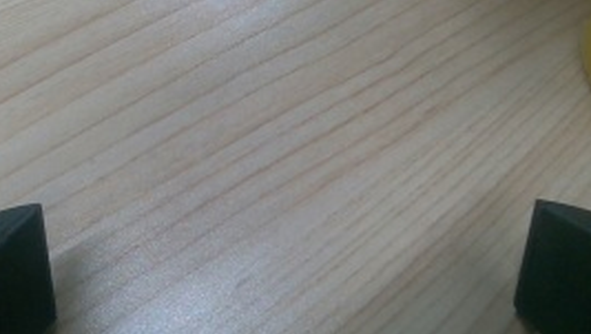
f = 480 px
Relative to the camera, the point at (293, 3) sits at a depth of 14 centimetres.
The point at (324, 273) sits 10 centimetres from the camera.
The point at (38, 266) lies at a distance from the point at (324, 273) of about 6 centimetres.
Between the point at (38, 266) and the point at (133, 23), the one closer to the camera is the point at (38, 266).
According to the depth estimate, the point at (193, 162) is 11 centimetres from the camera.
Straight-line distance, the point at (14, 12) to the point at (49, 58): 2 centimetres.
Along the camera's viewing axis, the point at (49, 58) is 12 centimetres out.
